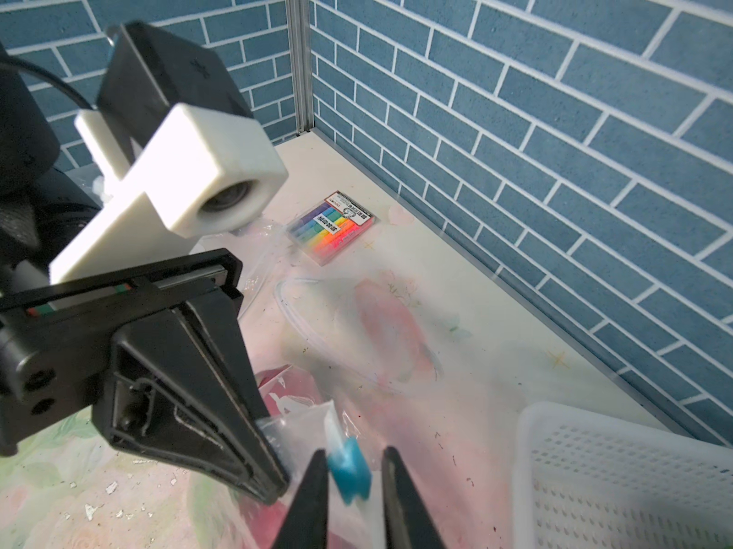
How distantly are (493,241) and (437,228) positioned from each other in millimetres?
110

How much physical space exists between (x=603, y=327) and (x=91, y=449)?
2.238ft

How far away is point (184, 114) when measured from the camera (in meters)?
0.080

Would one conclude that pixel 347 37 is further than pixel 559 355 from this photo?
Yes

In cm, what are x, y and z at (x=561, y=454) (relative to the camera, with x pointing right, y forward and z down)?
(21.5, 35.1, 18.6)

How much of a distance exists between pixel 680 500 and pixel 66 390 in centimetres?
55.9

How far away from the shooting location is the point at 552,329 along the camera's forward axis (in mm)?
512

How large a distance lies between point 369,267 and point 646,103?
365mm

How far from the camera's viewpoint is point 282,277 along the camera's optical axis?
0.495 meters

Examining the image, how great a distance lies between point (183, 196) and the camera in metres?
0.083

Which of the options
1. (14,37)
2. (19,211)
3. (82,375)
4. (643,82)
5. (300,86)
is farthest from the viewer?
(300,86)

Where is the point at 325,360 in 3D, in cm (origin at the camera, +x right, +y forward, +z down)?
(-5.7, 42.6, 11.3)

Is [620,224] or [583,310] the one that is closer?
[620,224]

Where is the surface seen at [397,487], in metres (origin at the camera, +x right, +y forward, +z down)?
(0.007, 0.069, 0.045)

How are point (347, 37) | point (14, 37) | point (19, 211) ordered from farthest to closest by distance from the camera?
point (347, 37)
point (14, 37)
point (19, 211)

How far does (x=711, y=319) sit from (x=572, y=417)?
20.3cm

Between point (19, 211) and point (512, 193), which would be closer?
point (19, 211)

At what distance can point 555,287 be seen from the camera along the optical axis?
49.6 centimetres

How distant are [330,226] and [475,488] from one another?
1.363 ft

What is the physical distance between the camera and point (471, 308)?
50.5 cm

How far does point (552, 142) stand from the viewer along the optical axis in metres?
0.394

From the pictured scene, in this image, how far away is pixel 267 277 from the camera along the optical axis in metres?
0.491

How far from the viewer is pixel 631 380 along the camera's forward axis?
46.7 cm
